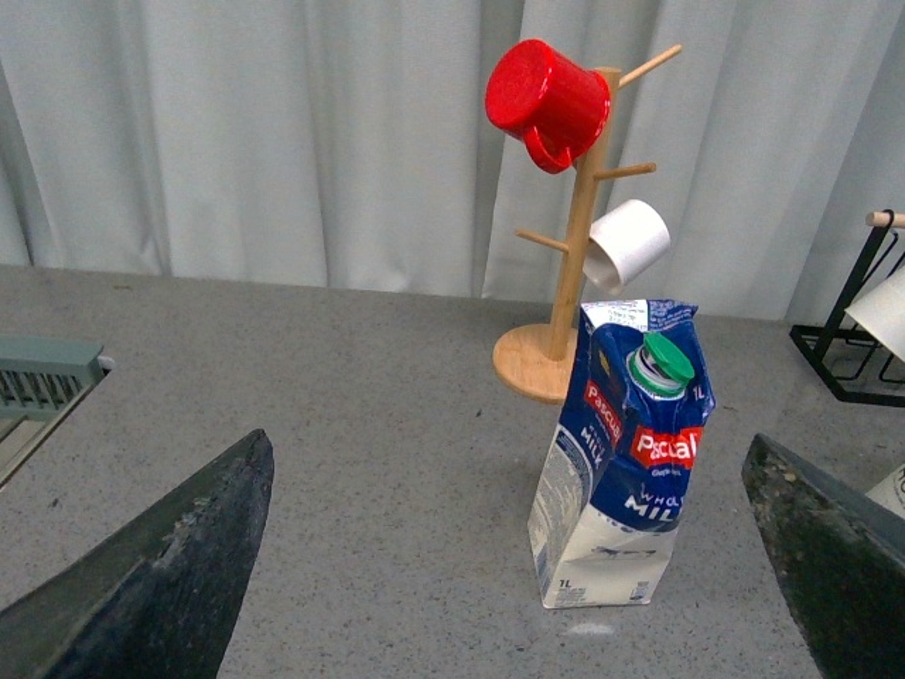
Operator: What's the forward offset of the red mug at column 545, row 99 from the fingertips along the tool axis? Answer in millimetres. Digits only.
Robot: 346
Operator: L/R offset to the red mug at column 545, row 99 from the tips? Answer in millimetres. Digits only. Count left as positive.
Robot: -55
